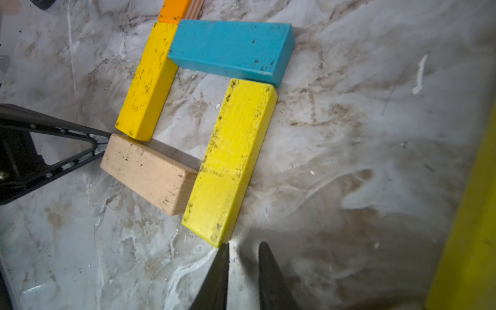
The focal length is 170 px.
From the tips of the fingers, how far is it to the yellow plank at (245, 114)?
72 mm
